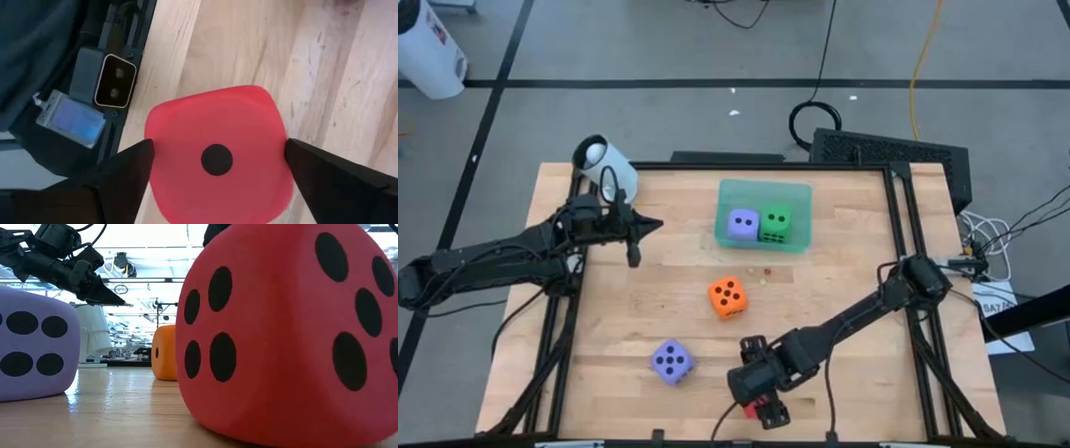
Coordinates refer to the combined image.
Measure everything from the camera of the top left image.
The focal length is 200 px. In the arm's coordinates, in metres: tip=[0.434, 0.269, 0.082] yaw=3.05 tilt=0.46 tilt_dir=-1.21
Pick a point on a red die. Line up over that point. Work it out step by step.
Red die: at (216, 160)
Going straight down, the gripper lands at: (220, 148)
Offset right in the picture ≈ -0.001 m
Offset up in the picture ≈ -0.006 m
Picture right, in the arm's axes = (cos(yaw), sin(yaw)) = (cos(3.05), sin(3.05)) = (-0.996, 0.091)
Picture up, in the arm's axes = (-sin(yaw), cos(yaw)) = (-0.091, -0.996)
Move = offset right × picture right + offset up × picture up = -0.001 × (-0.996, 0.091) + (-0.006) × (-0.091, -0.996) = (0.002, 0.006) m
Target = tip + move = (0.434, 0.269) + (0.002, 0.006) = (0.436, 0.275) m
Length of the move = √(0.002² + 0.006²) = 0.006 m
Lined up before moving (within 0.02 m)? 0.006 < 0.02, so yes
